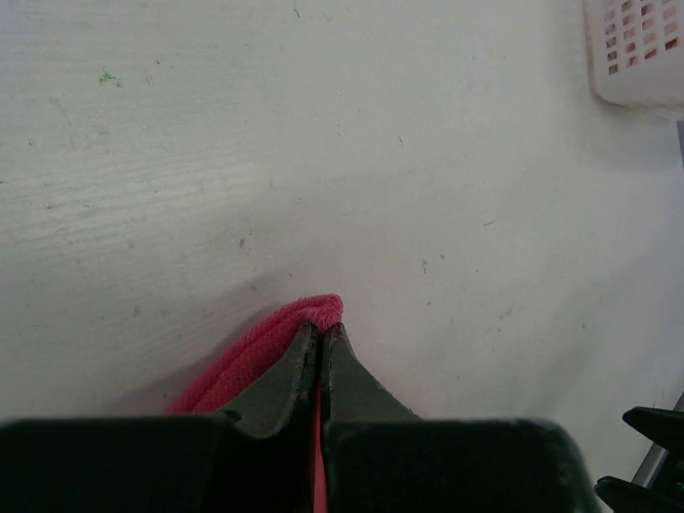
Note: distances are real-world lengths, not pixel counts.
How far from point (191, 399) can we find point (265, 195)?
0.265 ft

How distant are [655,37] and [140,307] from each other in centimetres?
37.1

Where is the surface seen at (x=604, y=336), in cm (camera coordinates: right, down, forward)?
(21.4, 6.4, 34.5)

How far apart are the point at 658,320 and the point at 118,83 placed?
503 millimetres

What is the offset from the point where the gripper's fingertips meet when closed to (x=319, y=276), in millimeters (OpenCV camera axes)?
(-5, -17, 32)

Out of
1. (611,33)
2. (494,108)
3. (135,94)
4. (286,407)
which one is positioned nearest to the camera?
(286,407)

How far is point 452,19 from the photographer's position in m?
0.24

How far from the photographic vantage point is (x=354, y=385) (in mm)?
89

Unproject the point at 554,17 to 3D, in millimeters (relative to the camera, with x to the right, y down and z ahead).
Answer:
(157, -186, 316)

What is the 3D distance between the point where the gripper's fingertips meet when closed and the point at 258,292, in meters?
0.03

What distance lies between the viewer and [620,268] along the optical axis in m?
0.37

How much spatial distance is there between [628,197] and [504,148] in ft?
0.66

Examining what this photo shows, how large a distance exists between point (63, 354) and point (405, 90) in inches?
7.44

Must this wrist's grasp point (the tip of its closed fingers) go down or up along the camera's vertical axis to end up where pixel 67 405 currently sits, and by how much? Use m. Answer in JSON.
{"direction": "down", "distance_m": 0.020}

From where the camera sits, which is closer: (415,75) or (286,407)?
(286,407)

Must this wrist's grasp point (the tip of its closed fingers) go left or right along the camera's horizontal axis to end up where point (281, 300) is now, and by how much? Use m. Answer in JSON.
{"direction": "left", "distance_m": 0.019}

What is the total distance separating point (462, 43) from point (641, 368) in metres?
0.34

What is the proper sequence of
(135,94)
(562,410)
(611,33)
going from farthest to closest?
(611,33) → (562,410) → (135,94)

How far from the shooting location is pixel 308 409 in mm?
76

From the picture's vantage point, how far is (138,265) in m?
0.14

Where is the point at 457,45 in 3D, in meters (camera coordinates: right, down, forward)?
(0.064, -0.127, 0.244)

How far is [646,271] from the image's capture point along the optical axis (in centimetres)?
40.7

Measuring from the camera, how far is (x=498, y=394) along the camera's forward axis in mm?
255

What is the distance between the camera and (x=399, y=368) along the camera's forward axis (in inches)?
8.12

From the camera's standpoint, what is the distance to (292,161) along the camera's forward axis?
0.574 ft

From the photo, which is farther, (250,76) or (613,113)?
(613,113)

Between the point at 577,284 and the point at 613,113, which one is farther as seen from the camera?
the point at 613,113
